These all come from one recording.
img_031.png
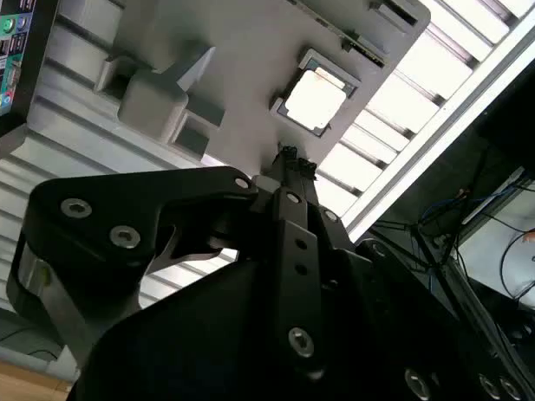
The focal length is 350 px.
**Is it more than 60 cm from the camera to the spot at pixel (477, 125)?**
yes

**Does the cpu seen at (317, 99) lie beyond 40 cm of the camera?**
no

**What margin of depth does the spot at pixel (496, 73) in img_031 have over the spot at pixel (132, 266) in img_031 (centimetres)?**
23.5

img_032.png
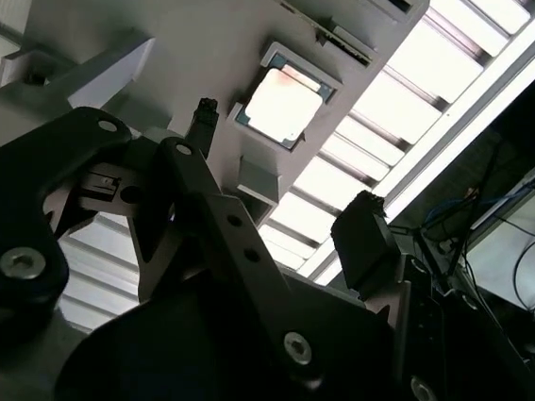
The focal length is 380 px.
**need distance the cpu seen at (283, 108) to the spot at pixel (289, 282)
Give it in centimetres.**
18.8

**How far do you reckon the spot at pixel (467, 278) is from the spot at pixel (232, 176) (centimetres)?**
106.0

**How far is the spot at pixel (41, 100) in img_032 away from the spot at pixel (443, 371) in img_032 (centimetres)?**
14.9

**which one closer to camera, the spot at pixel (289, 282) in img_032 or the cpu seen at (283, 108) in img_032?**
spot at pixel (289, 282) in img_032

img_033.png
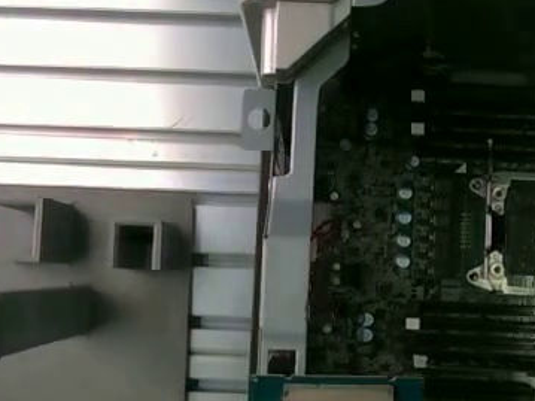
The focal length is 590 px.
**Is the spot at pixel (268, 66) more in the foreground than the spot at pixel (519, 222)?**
yes

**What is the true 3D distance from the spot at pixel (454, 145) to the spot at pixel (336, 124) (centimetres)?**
7.3

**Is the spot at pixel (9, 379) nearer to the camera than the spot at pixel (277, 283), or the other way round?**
spot at pixel (277, 283)

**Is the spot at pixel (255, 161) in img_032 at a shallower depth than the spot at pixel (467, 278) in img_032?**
yes

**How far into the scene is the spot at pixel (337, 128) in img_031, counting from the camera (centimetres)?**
32.7

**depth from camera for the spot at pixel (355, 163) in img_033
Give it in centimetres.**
36.3

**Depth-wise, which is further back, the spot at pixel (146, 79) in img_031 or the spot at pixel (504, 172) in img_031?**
spot at pixel (504, 172) in img_031

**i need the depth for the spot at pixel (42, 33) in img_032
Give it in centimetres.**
24.0

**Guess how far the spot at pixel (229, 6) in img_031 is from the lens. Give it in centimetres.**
27.3

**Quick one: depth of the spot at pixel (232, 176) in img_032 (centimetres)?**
30.3

